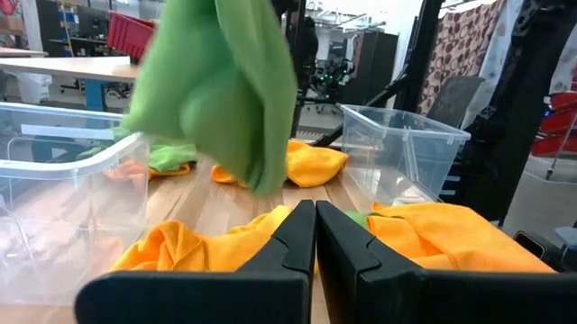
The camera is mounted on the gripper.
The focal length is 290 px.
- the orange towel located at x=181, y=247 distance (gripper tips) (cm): 24.2
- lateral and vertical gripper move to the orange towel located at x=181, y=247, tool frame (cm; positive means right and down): [-12.5, 13.1]
